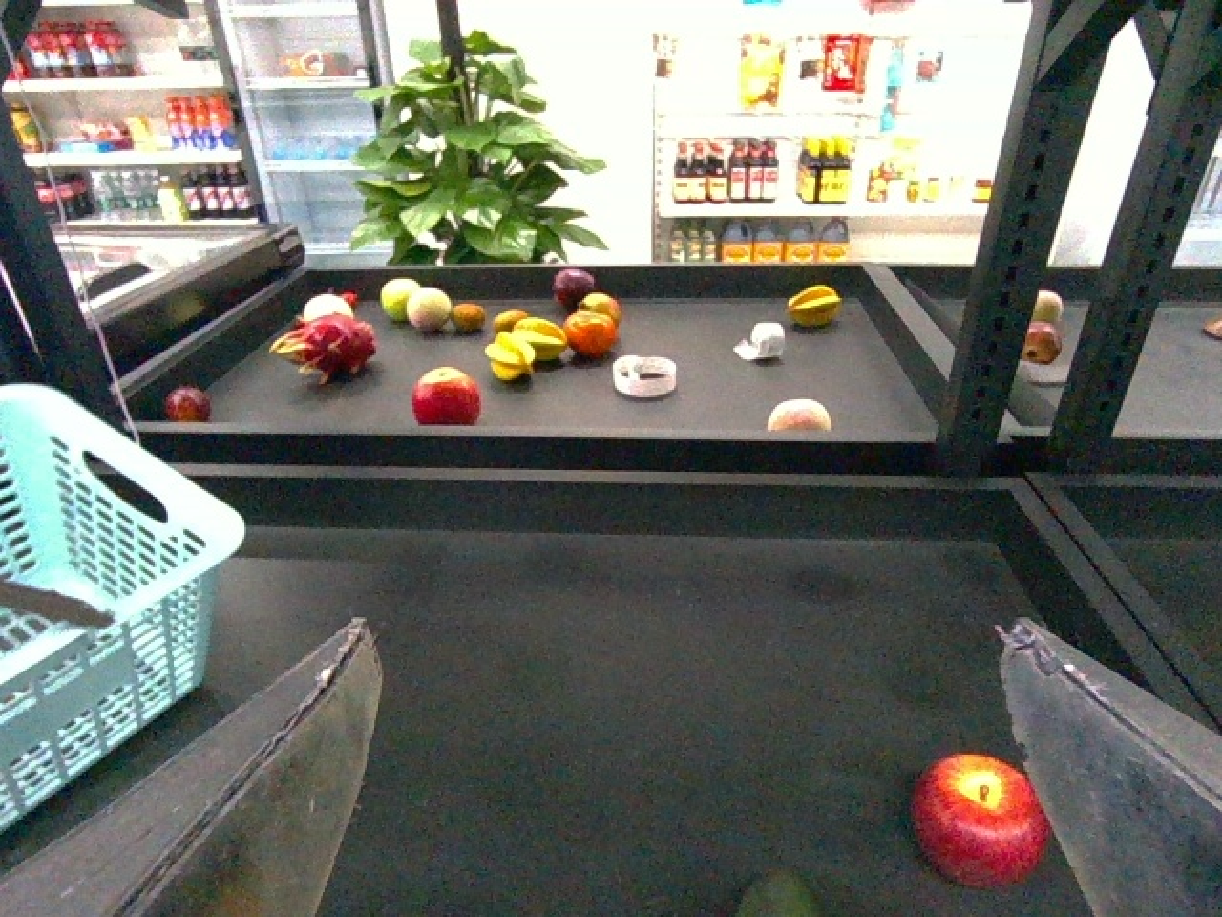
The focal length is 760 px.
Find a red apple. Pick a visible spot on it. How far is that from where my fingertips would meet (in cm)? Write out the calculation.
Where the fingertips would meet: pixel (671, 639), depth: about 10.0 cm
Red apple: pixel (447, 392), depth: about 104.5 cm
Forward = object depth - fingertip depth = 104.5 - 10.0 = 94.5 cm
Right of the fingertips: about -23.4 cm
Down from the fingertips: about -12.6 cm
Total distance = sqrt(forward^2 + right^2 + down^2) = sqrt(94.5^2 + (-23.4)^2 + (-12.6)^2) = 98.2 cm
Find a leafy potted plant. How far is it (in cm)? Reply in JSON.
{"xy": [440, 201], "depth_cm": 228.8}
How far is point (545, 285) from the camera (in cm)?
158.5
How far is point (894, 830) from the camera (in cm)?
53.9
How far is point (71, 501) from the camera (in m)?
0.70
